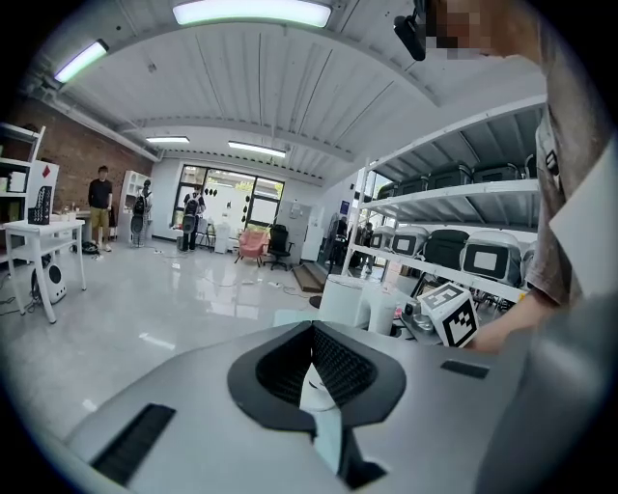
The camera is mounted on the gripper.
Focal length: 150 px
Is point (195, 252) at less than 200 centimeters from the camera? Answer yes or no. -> no
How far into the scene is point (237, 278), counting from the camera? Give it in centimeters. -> approx. 250.5 centimeters
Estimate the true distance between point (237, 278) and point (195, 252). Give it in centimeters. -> approx. 181.4 centimeters
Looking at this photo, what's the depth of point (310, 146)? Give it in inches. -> approx. 96.7 inches
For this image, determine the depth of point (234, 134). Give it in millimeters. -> approx. 2566 millimeters
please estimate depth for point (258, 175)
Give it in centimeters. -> approx. 413.2 centimeters
